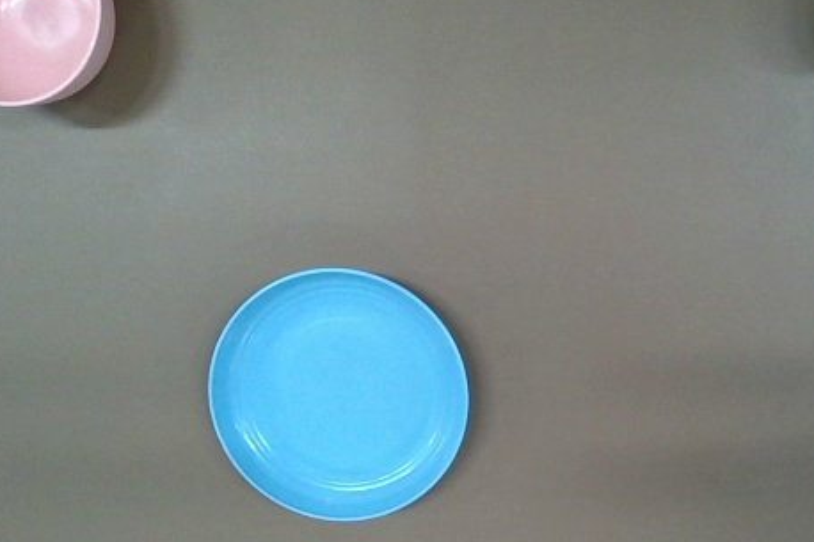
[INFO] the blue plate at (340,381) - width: 0.200 m
